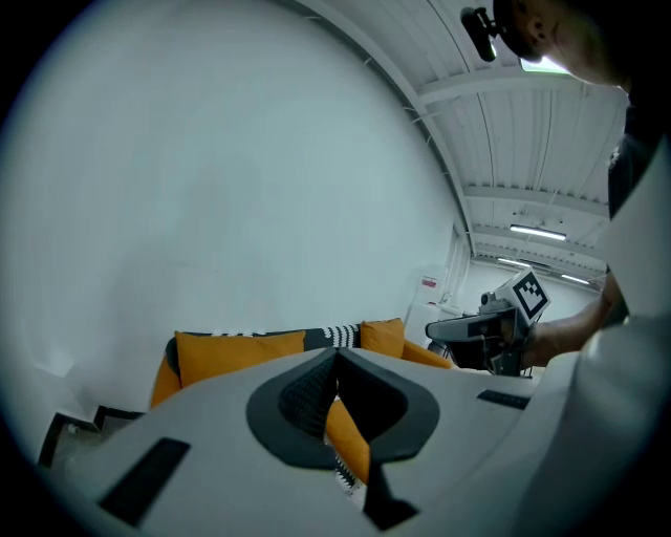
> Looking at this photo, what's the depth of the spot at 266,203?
I'd estimate 62.8 cm.
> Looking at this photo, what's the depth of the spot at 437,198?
I'd estimate 181.3 cm.
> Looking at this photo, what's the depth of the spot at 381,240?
I'd estimate 116.0 cm.
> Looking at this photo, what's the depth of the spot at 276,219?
I'd estimate 66.9 cm.
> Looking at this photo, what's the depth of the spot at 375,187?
I'd estimate 103.1 cm.
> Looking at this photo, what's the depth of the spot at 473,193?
I'd estimate 202.8 cm.
